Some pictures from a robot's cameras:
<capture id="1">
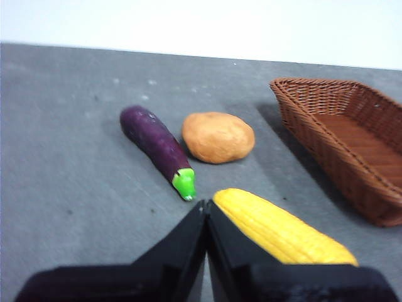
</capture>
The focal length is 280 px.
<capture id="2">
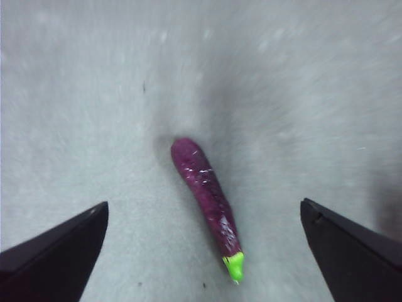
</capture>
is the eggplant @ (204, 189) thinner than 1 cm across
No.
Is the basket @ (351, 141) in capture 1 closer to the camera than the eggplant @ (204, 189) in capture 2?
No.
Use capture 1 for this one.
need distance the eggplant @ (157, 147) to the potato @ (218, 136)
7.0 cm.
